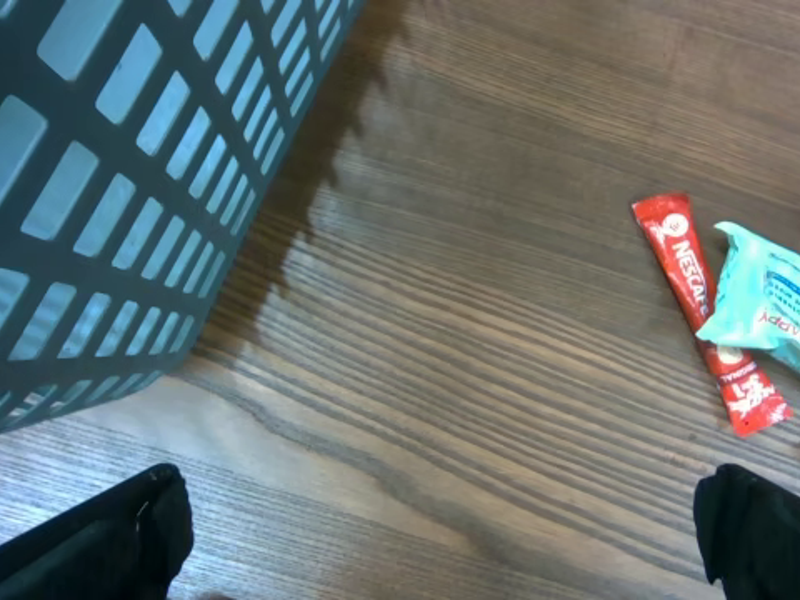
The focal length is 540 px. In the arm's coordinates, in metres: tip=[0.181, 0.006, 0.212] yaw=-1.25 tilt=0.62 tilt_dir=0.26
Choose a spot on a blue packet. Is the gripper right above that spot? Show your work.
Blue packet: pixel (792, 317)
Going straight down, the gripper lands at: (430, 420)
Gap right in the image ≈ 0.204 m
Gap up in the image ≈ 0.061 m
Image right, in the arm's axes = (cos(yaw), sin(yaw)) = (cos(-1.25), sin(-1.25)) = (0.315, -0.949)
Image up, in the arm's axes = (-sin(yaw), cos(yaw)) = (0.949, 0.315)
Move = gap right · image right + gap up · image up = 0.204 · (0.315, -0.949) + 0.061 · (0.949, 0.315) = (0.122, -0.174) m
Target = tip + move = (0.181, 0.006) + (0.122, -0.174) = (0.303, -0.168) m
Distance to move = √(0.122² + (-0.174)²) = 0.213 m
Lined up (within 0.02 m)? 0.213 ≥ 0.02, so no
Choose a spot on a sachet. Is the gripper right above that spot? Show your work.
Sachet: pixel (700, 300)
Going straight down, the gripper lands at: (430, 420)
Gap right in the image ≈ 0.161 m
Gap up in the image ≈ 0.073 m
Image right, in the arm's axes = (cos(yaw), sin(yaw)) = (cos(-1.25), sin(-1.25)) = (0.315, -0.949)
Image up, in the arm's axes = (-sin(yaw), cos(yaw)) = (0.949, 0.315)
Move = gap right · image right + gap up · image up = 0.161 · (0.315, -0.949) + 0.073 · (0.949, 0.315) = (0.120, -0.130) m
Target = tip + move = (0.181, 0.006) + (0.120, -0.130) = (0.301, -0.124) m
Distance to move = √(0.120² + (-0.130)²) = 0.177 m
Lined up (within 0.02 m)? 0.177 ≥ 0.02, so no
